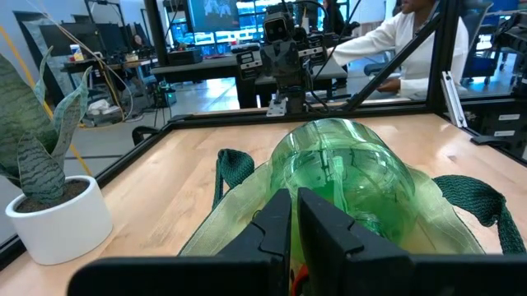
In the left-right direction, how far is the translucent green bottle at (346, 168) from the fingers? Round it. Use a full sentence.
The lateral offset of the translucent green bottle at (346, 168) from the gripper fingertips is 3 centimeters right.
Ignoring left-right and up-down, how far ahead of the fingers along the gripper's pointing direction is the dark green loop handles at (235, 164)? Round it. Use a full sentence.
The forward offset of the dark green loop handles at (235, 164) from the gripper's fingertips along the approach axis is 7 centimeters.
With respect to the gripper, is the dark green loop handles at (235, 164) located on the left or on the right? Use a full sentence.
The side of the gripper that the dark green loop handles at (235, 164) is on is the left.
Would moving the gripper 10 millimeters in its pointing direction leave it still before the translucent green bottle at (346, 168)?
Yes
